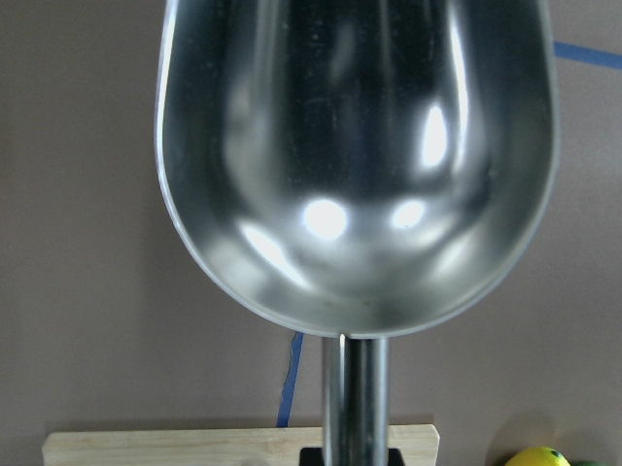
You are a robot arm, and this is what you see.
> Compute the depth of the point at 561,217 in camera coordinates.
around 36.6 centimetres
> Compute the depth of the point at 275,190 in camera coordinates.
around 14.1 centimetres
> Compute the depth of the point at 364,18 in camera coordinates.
around 14.1 centimetres
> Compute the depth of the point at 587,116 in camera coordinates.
around 34.4 centimetres
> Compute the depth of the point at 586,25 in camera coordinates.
around 32.4 centimetres
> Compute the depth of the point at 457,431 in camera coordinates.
around 41.7 centimetres
